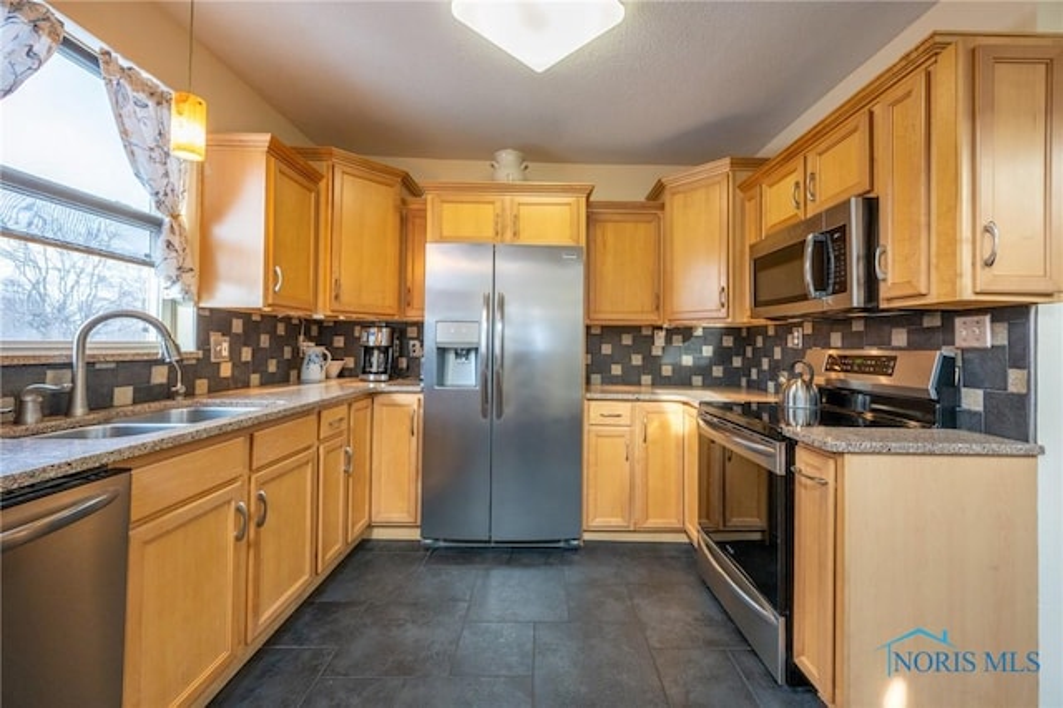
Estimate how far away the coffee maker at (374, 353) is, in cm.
292.8
